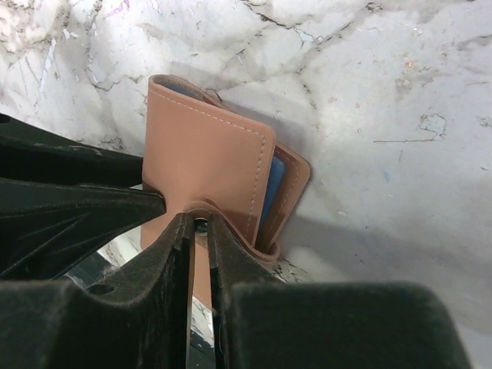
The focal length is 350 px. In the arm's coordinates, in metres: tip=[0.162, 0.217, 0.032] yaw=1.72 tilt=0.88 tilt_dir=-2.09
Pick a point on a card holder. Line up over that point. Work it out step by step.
Card holder: at (212, 149)
Spot straight below the gripper: (237, 203)
Gap right in the image ≈ 0.002 m
Gap up in the image ≈ 0.031 m
Image right, in the arm's axes = (cos(yaw), sin(yaw)) = (cos(1.72), sin(1.72)) = (-0.149, 0.989)
Image up, in the arm's axes = (-sin(yaw), cos(yaw)) = (-0.989, -0.149)
Move = gap right · image right + gap up · image up = 0.002 · (-0.149, 0.989) + 0.031 · (-0.989, -0.149) = (-0.031, -0.003) m
New position = tip + move = (0.162, 0.217) + (-0.031, -0.003) = (0.131, 0.214) m
Distance to move = √((-0.031)² + (-0.003)²) = 0.031 m
Lined up before the move (within 0.02 m)? 0.031 ≥ 0.02, so no
